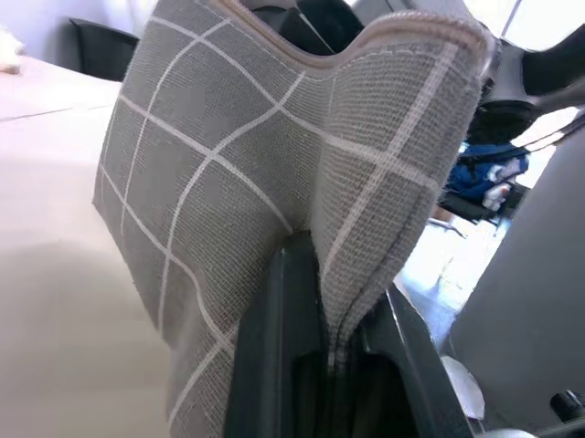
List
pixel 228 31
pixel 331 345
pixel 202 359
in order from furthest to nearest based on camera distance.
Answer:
pixel 228 31
pixel 202 359
pixel 331 345

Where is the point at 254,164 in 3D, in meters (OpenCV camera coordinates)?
(-0.010, -0.015, 0.099)

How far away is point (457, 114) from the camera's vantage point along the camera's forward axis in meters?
0.059

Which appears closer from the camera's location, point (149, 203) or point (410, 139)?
point (410, 139)

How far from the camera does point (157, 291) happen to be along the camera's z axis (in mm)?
114

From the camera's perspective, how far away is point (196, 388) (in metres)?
0.082

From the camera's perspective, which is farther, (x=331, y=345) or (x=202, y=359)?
(x=202, y=359)

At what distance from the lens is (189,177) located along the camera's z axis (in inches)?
4.11

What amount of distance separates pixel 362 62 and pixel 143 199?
0.084m

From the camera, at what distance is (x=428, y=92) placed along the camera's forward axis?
0.059m

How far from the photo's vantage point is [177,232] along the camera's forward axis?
104mm

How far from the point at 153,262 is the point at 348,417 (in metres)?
0.079

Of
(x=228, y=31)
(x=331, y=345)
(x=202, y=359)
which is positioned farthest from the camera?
(x=228, y=31)

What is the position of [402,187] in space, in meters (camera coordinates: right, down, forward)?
(0.018, -0.005, 0.059)

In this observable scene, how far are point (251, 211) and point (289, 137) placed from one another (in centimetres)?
2.4

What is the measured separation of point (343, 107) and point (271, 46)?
53 millimetres

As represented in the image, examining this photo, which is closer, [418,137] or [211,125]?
[418,137]

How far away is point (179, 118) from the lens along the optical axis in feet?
0.371

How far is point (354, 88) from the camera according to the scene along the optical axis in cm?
6.8

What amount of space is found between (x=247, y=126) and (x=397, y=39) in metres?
0.052

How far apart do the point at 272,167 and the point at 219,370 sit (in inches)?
2.06

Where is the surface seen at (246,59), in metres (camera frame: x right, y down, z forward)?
(-0.014, -0.050, 0.110)

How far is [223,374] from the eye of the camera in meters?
0.078
